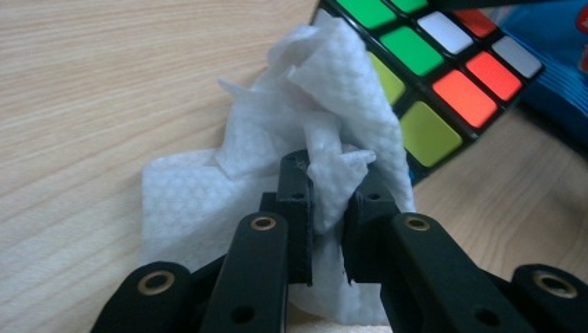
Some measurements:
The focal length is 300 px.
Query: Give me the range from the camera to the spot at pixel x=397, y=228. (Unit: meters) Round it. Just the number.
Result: 0.07
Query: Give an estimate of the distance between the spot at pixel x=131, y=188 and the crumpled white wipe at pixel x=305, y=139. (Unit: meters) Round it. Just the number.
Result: 0.06
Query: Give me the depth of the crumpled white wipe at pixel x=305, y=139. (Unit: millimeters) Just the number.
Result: 89
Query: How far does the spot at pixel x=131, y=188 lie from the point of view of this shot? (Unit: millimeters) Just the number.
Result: 98
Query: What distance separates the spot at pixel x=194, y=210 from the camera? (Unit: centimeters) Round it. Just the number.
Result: 9
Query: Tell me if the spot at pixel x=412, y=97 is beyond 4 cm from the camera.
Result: yes
